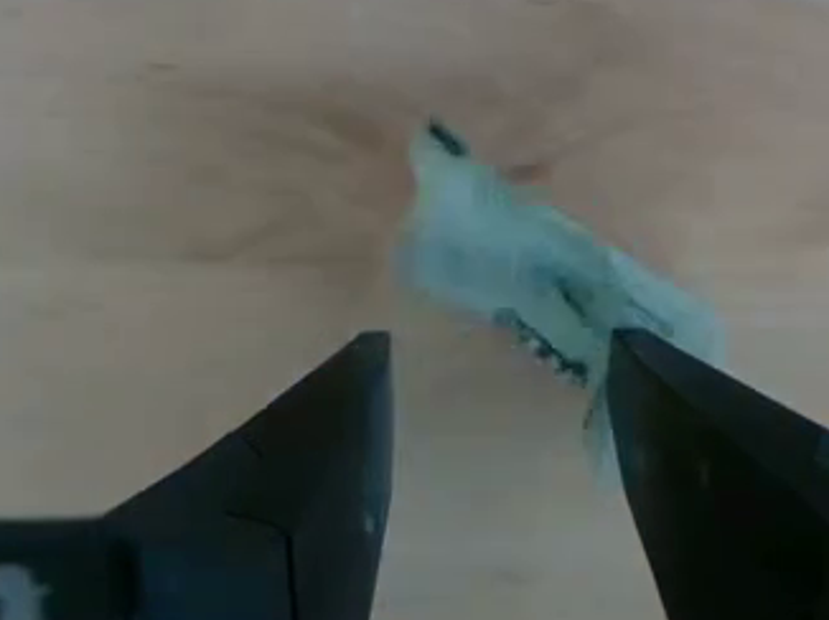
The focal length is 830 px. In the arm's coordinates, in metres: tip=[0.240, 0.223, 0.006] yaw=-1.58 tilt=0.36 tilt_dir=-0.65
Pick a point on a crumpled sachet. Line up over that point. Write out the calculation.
Crumpled sachet: at (537, 275)
Where the gripper would land: (483, 347)
Gap right in the picture ≈ 0.005 m
Gap up in the picture ≈ 0.012 m
Picture right, in the arm's axes = (cos(yaw), sin(yaw)) = (cos(-1.58), sin(-1.58)) = (-0.009, -1.000)
Picture up, in the arm's axes = (-sin(yaw), cos(yaw)) = (1.000, -0.009)
Move = gap right × picture right + gap up × picture up = 0.005 × (-0.009, -1.000) + 0.012 × (1.000, -0.009) = (0.012, -0.005) m
New position = tip + move = (0.240, 0.223) + (0.012, -0.005) = (0.252, 0.218) m
Length of the move = √(0.012² + (-0.005)²) = 0.013 m
Lined up before moving (within 0.02 m)? 0.013 < 0.02, so yes
